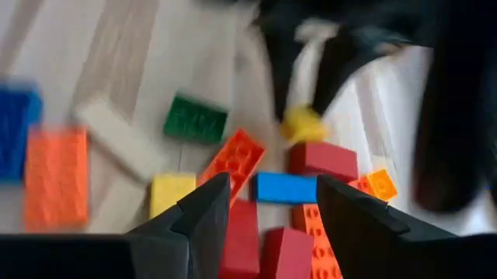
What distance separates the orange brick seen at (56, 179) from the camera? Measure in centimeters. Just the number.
15.7
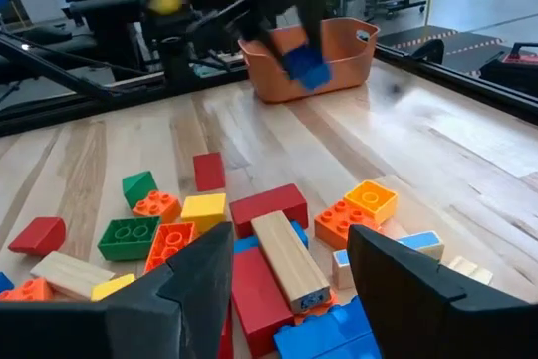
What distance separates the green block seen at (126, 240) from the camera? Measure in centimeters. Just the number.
27.0
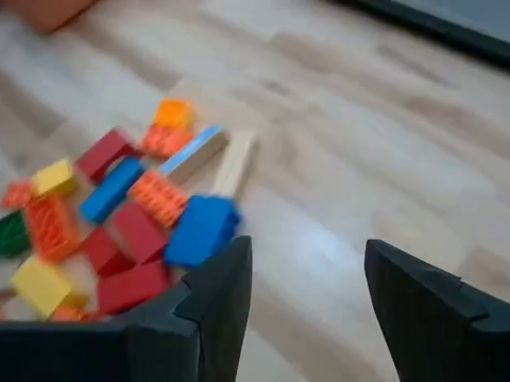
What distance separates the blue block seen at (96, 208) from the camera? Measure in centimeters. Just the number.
34.7
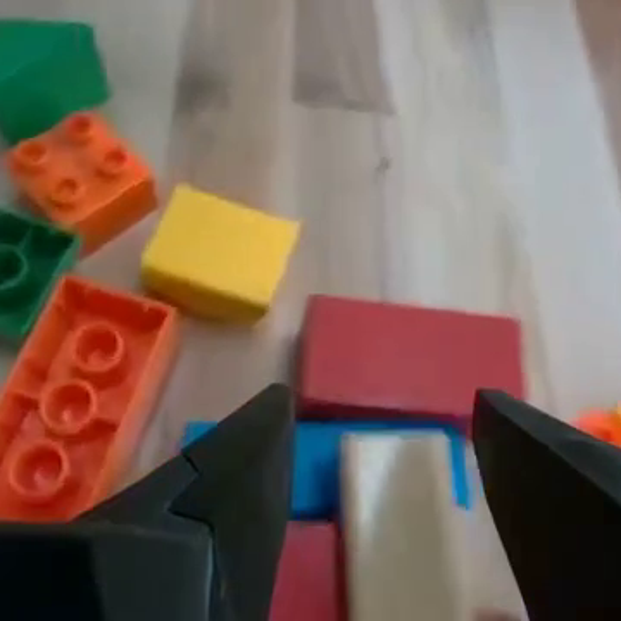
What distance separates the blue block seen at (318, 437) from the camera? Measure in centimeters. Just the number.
14.8
